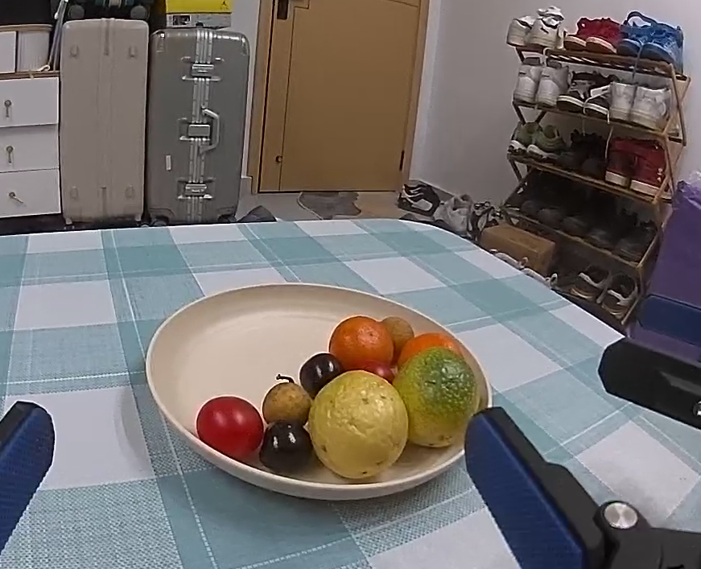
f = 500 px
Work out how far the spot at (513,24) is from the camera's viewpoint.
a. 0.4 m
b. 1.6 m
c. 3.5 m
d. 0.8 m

b

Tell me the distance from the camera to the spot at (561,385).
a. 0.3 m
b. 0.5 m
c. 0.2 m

a

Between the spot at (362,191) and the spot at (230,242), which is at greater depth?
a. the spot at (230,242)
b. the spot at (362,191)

b

